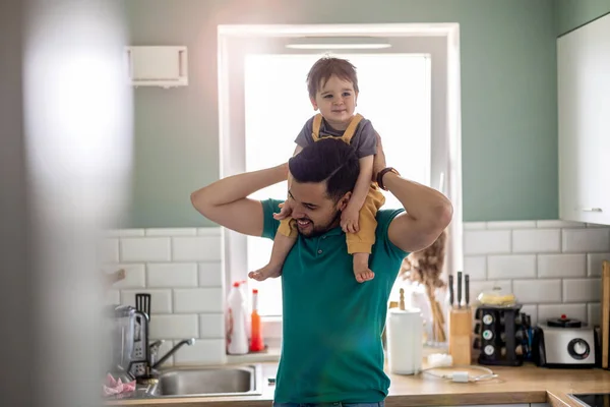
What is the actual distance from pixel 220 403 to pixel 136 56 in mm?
1307

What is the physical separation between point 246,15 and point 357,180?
137cm

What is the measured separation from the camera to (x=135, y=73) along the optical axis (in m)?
2.65

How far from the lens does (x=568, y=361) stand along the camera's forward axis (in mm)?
2537

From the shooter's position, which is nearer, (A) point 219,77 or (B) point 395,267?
(B) point 395,267

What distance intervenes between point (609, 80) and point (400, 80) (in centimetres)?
85

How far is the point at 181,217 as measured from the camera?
8.81ft

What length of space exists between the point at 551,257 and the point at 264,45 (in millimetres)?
1418

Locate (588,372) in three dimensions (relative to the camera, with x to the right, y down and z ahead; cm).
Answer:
(101, 60, 249)

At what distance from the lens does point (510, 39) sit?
276cm

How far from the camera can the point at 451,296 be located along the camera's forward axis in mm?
2592

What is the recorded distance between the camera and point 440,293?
2848mm

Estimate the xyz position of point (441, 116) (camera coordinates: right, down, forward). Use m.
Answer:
(0.57, -0.36, 2.90)

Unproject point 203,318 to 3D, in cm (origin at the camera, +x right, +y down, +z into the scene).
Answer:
(-39, 44, 267)

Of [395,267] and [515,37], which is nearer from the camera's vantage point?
[395,267]

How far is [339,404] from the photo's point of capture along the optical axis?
1.57 metres

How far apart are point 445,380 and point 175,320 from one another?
1022 millimetres

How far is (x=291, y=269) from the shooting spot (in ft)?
5.32

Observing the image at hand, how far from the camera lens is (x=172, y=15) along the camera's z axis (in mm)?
2691

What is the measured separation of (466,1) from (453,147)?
573 millimetres
